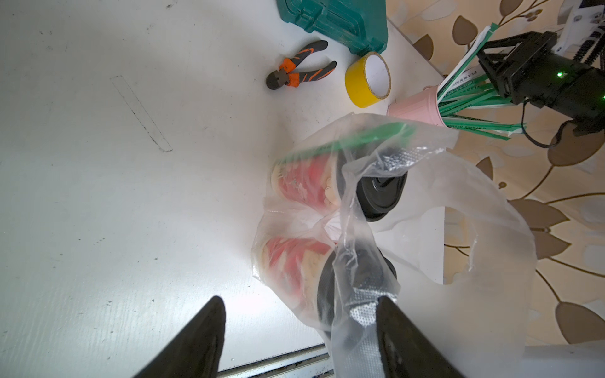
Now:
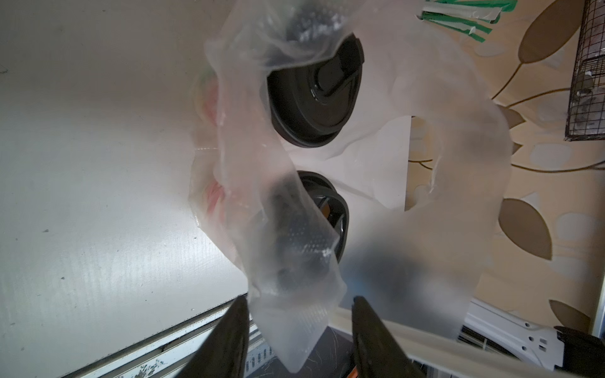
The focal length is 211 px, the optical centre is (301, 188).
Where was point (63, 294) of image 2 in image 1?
[148, 314]
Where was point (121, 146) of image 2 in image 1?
[217, 203]
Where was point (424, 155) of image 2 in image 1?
[461, 240]
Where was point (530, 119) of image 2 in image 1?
[574, 218]
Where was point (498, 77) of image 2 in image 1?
[531, 175]
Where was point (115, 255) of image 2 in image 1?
[190, 288]
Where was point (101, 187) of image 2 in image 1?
[197, 231]
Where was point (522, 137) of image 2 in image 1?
[570, 235]
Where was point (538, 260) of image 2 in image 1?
out of view
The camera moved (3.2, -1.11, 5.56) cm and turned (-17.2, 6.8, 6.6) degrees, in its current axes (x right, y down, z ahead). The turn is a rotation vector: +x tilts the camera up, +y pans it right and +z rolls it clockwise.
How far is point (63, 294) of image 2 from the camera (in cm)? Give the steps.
In image 1: (148, 314)
Lens distortion: small, but non-square pixels can throw off triangulation
Depth by eye ≈ 19.8 cm
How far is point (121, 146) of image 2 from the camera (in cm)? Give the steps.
In image 1: (217, 203)
Lens distortion: small
Without the rotation = (217, 203) rotated by (17.2, -6.8, -6.6) degrees = (183, 150)
Disparity in x = 183 − 121 = 62 px
Pixels from centre = 183 − 301 = -118 px
Depth = (focal length × move right − pixels from centre × move ahead) ÷ disparity = (211 × 3.2 − (-118) × 5.56) ÷ 62 = (675.2 − (-656.08)) ÷ 62 = 1331.28 ÷ 62 = 21.5 cm
